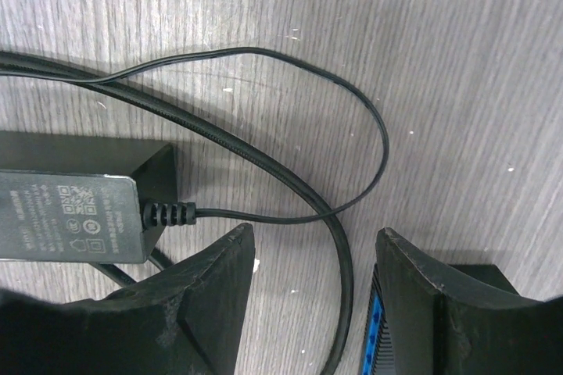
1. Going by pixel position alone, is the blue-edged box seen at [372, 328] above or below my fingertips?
below
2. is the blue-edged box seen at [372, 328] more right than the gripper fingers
yes
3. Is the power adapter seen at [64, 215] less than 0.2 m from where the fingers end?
yes
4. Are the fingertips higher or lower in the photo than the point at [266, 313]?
higher
